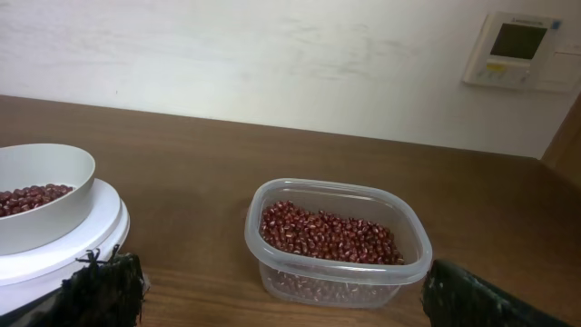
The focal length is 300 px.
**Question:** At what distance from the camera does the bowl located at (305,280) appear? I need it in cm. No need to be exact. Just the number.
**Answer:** 24

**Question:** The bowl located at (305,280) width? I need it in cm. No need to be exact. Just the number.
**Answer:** 16

